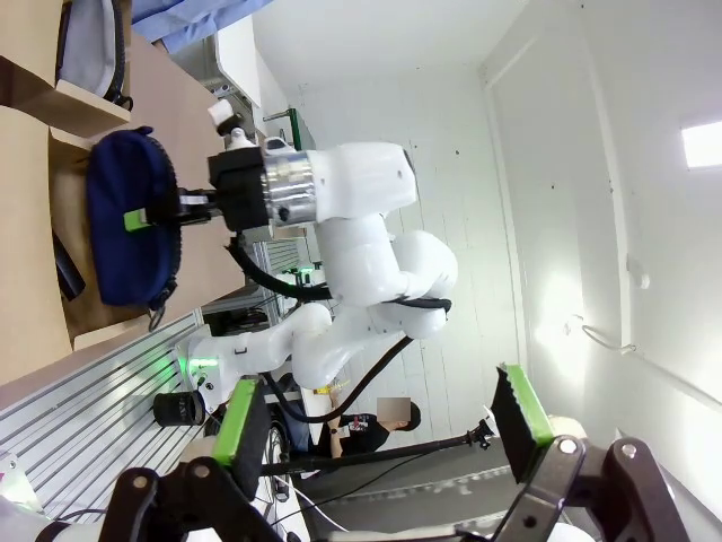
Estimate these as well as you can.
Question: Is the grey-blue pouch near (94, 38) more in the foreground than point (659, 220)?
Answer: yep

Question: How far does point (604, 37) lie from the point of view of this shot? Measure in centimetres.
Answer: Approximately 174.3 cm.

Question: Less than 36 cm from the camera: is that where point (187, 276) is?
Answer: nope

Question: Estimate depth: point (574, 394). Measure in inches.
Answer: It's about 110.1 in away.

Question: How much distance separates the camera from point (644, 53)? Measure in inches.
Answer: It's about 58.4 in away.

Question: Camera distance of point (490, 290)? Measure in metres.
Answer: About 3.696 m from the camera.

